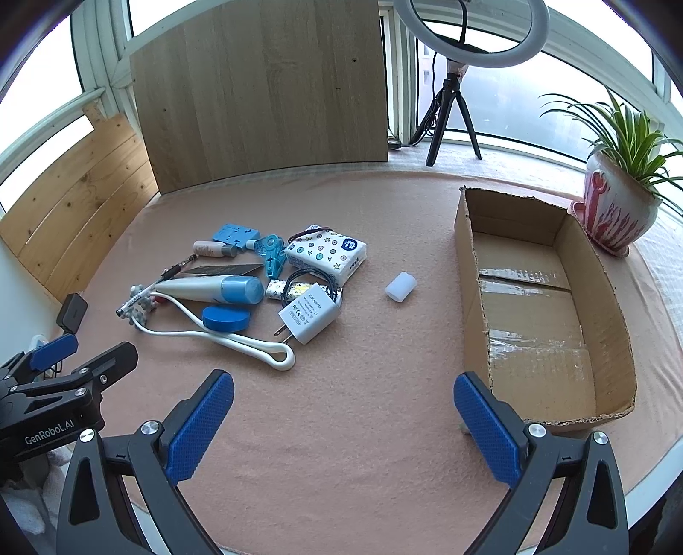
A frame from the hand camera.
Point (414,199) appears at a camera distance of 36.5 cm.
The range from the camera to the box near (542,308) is 23.1 cm.
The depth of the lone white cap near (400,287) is 25.8 cm.
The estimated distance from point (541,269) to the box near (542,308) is 6.2 cm.
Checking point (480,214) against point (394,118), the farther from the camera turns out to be point (394,118).
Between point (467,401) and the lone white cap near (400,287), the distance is 17.7 cm.
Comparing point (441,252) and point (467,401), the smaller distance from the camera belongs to point (467,401).
